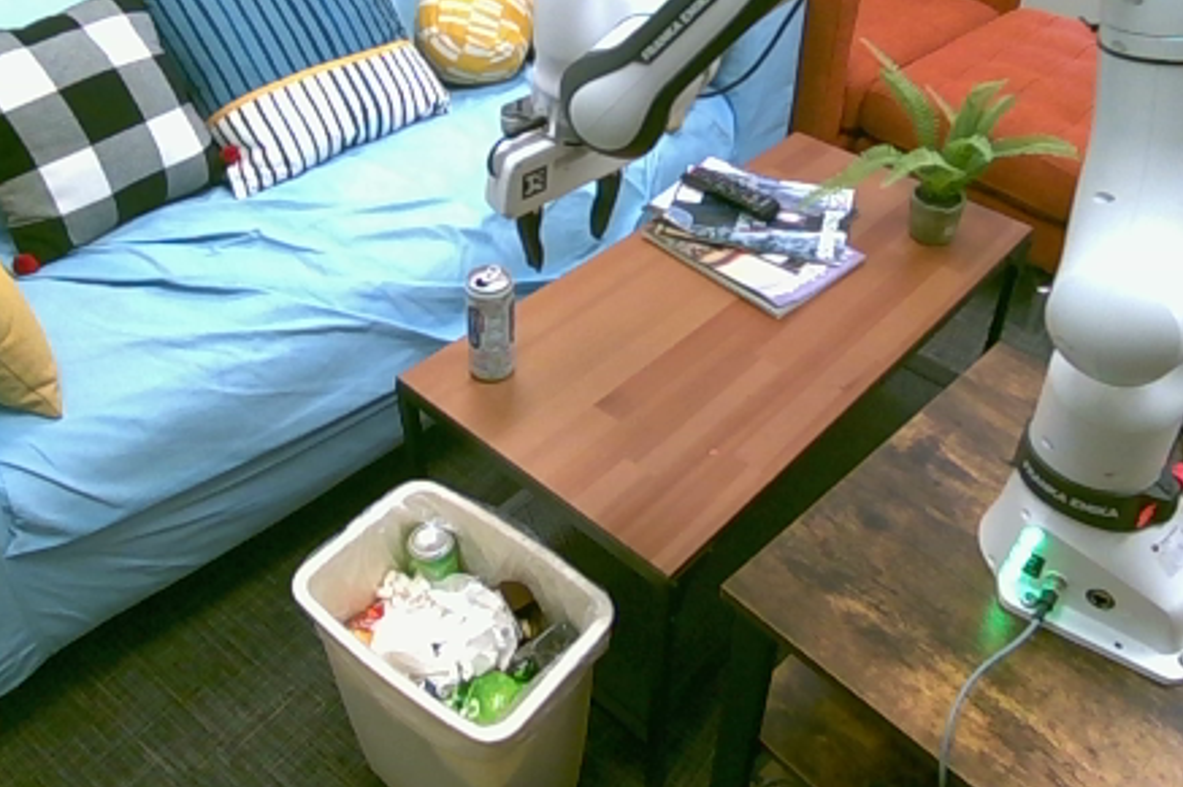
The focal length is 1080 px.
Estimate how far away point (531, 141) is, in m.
1.052
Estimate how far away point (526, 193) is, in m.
1.072
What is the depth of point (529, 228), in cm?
112.5
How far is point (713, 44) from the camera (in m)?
0.841
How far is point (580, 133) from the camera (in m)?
0.921
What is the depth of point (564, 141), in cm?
107.0
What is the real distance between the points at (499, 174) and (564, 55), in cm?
13.6
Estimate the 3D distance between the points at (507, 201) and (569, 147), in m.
0.082
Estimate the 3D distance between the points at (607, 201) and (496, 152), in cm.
18.9
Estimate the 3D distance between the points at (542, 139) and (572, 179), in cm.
7.0
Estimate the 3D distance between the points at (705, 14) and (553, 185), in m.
0.316
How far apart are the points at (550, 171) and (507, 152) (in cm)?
5.8
